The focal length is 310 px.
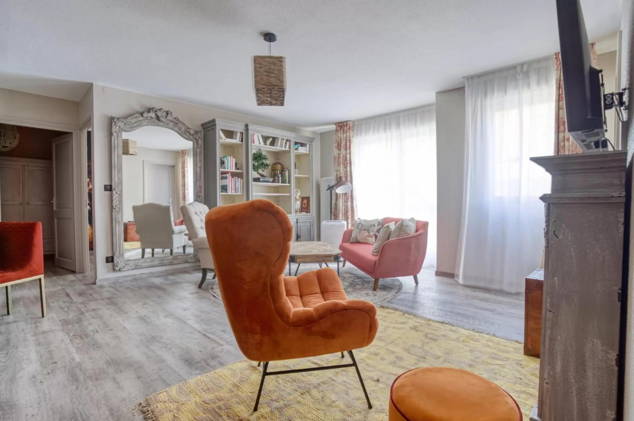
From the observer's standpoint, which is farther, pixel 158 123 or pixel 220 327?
pixel 158 123

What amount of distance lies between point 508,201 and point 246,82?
11.1 ft

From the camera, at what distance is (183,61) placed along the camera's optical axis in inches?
128

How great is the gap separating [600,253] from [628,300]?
149 mm

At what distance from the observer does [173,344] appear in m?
2.22

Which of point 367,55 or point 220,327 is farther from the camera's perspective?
point 367,55

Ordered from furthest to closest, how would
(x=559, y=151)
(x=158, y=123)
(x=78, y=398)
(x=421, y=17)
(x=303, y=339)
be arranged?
(x=158, y=123) > (x=559, y=151) > (x=421, y=17) > (x=78, y=398) > (x=303, y=339)

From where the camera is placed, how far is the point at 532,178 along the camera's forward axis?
3.37m

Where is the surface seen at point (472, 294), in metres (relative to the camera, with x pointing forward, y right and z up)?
(3.41, 1.71, -0.92)

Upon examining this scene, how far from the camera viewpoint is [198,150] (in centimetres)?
489

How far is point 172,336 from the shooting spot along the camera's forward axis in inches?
93.0

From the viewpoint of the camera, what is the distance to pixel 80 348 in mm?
2176

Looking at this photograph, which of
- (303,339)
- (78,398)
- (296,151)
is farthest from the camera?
(296,151)

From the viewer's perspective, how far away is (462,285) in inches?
148

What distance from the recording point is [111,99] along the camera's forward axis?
13.2ft

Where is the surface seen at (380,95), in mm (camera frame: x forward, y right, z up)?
(4355, 883, 1608)

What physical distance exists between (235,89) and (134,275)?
2.86m

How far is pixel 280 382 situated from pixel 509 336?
5.65ft

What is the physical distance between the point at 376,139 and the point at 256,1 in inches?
139

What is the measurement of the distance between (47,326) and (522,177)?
4.76 meters

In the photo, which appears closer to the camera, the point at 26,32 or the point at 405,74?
the point at 26,32

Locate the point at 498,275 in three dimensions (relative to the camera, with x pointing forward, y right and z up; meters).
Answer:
(3.59, 2.09, -0.75)

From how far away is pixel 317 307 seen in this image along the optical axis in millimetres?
1370
